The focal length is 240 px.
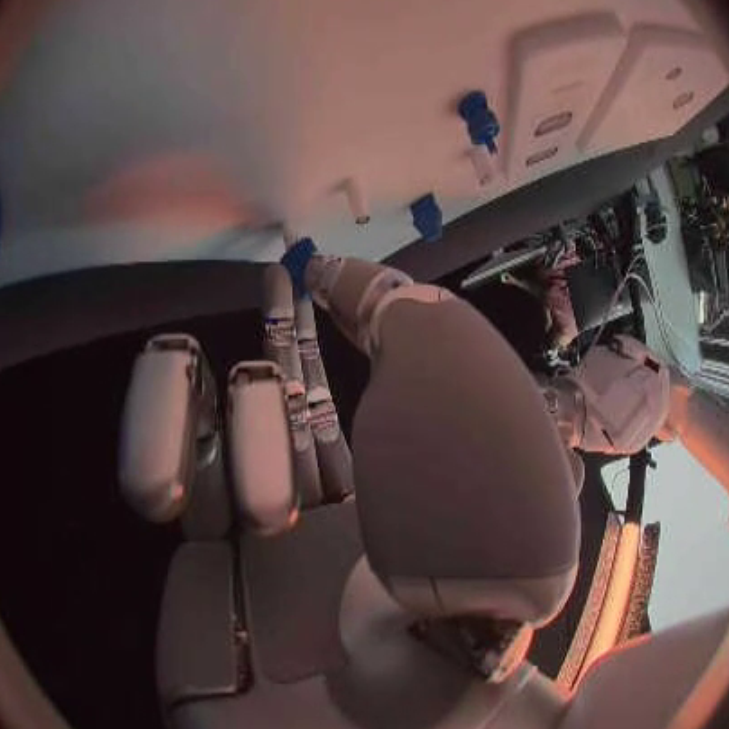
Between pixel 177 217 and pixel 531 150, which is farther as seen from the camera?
pixel 531 150

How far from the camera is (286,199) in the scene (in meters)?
0.105

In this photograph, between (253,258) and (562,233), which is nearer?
(253,258)

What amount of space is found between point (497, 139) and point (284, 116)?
0.119m

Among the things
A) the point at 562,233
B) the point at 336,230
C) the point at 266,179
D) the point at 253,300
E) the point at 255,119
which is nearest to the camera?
the point at 255,119

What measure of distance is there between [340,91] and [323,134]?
18 mm

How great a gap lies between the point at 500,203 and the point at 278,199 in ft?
0.735

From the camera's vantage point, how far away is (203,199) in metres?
0.077

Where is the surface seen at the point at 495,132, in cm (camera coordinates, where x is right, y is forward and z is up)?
(5.6, 7.8, 7.9)

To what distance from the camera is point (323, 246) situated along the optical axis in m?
0.174

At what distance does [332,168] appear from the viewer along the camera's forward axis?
0.098m

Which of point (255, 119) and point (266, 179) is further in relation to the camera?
point (266, 179)

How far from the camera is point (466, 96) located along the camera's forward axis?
0.074m

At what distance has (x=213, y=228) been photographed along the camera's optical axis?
0.319ft

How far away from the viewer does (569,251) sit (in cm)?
91.4

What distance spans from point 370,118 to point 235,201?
0.063 meters

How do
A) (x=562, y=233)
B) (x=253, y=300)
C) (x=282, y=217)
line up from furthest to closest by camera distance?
(x=562, y=233), (x=253, y=300), (x=282, y=217)

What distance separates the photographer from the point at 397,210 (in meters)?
0.163

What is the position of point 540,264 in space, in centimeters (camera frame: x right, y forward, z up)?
(102.4, 116.6, 46.3)

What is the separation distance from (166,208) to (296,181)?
0.186 feet

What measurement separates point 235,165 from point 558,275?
153.5cm

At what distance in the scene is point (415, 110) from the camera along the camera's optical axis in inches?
3.08

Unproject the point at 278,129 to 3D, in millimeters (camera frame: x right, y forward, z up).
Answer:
(-29, 66, 64)
